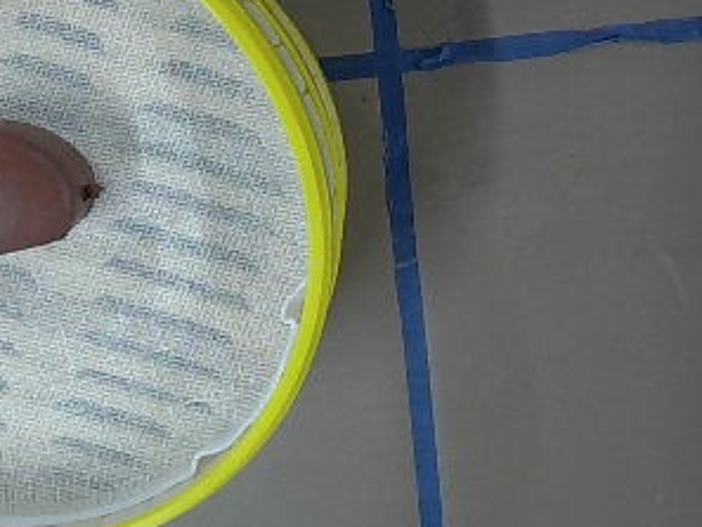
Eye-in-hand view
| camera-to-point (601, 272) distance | 46.3 centimeters. |
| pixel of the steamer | (313, 161) |
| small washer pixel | Not in view. |
